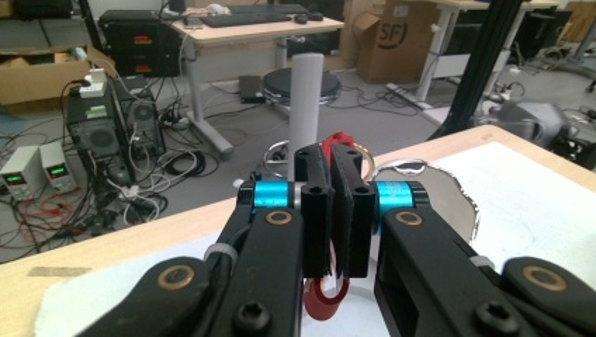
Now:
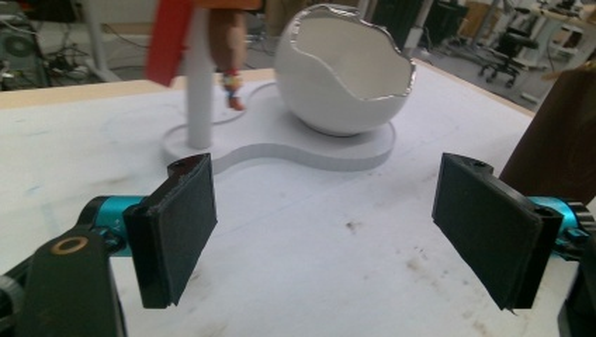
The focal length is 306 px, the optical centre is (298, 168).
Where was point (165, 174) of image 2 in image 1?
hidden
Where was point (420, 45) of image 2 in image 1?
[509, 62]
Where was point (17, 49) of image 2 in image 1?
[142, 115]
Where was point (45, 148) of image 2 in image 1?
hidden
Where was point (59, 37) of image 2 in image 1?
[167, 92]
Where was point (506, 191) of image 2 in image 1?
on the gripper
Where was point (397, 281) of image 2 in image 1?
out of view
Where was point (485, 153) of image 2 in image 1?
hidden
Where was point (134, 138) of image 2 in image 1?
hidden
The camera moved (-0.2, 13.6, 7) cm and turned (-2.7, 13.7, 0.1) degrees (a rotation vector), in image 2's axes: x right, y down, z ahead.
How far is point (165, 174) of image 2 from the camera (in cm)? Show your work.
In image 1: hidden, so can't triangulate
Estimated depth ~ 23.6 cm
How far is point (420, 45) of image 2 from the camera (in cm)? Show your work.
In image 1: (509, 62)
Lens distortion: small
With the camera's turn undone = (509, 62) rotated by (2.7, -13.7, -0.1) degrees = (417, 59)
Disparity in y = 59 - 45 = 14 px
Pixels from centre = 59 - 168 = -109 px
Depth = (focal length * move down - pixels from centre * move ahead) / disparity = (306 * 13.6 - (-109) * 7) / 14 = (4161.6 - (-763)) / 14 = 4924.6 / 14 = 351.8 cm
